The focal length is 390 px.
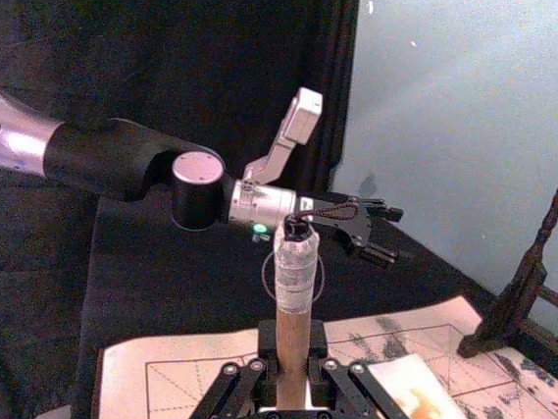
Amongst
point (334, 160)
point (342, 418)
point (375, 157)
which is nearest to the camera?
point (342, 418)

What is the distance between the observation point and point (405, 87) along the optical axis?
32.38 inches

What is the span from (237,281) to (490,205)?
432mm

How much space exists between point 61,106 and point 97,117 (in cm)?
7.1

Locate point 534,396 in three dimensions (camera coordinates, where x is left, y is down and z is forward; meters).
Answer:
(-0.281, 0.206, 0.424)

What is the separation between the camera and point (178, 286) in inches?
20.97

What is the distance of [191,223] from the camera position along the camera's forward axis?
468 mm

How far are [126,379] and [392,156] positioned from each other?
2.297 feet

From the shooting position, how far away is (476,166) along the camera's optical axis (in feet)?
2.182

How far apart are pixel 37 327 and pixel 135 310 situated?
0.599 meters

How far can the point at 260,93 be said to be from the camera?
96.4 centimetres

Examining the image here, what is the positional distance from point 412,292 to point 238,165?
0.566 m

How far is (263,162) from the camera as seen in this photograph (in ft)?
1.428

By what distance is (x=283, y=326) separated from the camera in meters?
0.147

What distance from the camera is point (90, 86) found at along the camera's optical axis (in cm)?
79.1

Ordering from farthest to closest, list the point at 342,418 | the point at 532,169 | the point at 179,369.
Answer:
the point at 532,169, the point at 179,369, the point at 342,418

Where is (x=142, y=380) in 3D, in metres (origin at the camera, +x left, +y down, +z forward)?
(0.131, 0.164, 0.368)

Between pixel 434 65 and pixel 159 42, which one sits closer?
pixel 434 65

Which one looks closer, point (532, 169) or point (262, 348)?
point (262, 348)

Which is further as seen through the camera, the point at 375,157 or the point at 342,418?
the point at 375,157

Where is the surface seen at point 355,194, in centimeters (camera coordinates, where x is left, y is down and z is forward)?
(-19.9, -3.8, 100.7)

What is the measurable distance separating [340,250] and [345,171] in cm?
39.2

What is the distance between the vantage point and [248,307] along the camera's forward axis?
0.509 meters
